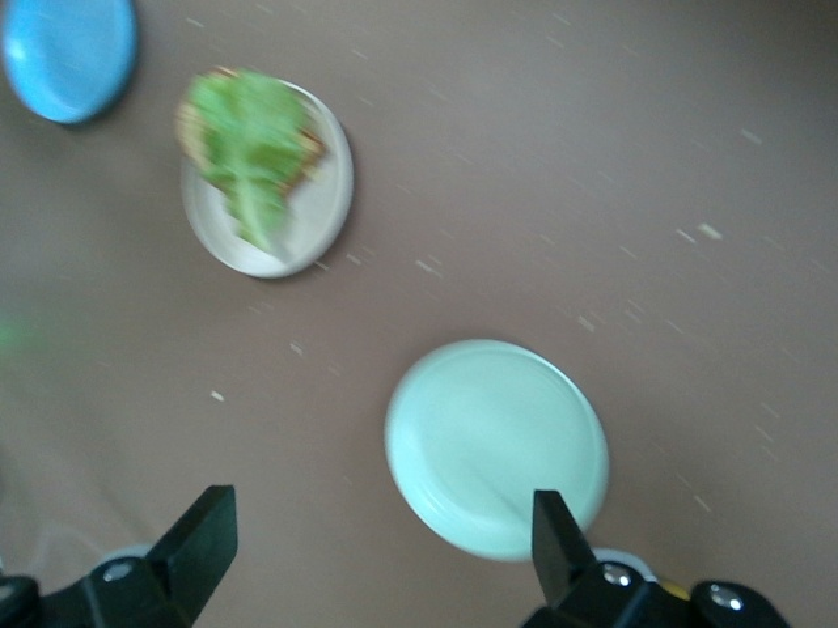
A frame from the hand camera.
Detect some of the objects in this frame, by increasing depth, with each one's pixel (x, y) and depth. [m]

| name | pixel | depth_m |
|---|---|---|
| blue plate | [473, 428] | 0.486 |
| green lettuce leaf | [254, 122] | 0.499 |
| white plate | [318, 207] | 0.528 |
| bread slice | [190, 128] | 0.529 |
| blue plate | [66, 60] | 0.637 |

